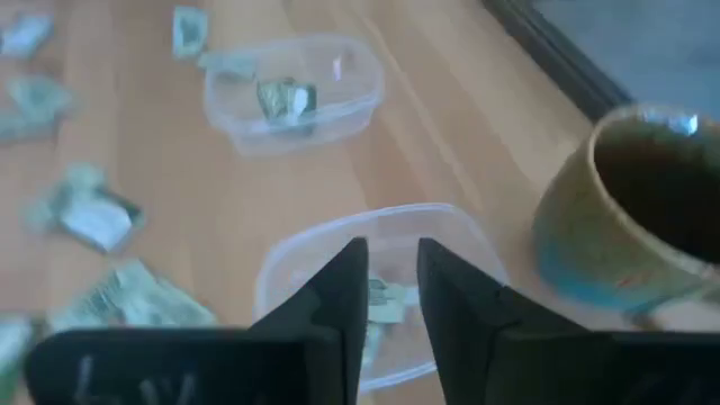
- Before grasping the brown mug seen at 626,226, does the gripper need to go left? Answer yes or no.
- no
- How much further along its pointing direction must the tool tip go to reach the level of the brown mug seen at 626,226? Tell me briefly.
- The brown mug seen at 626,226: 2.3 inches.
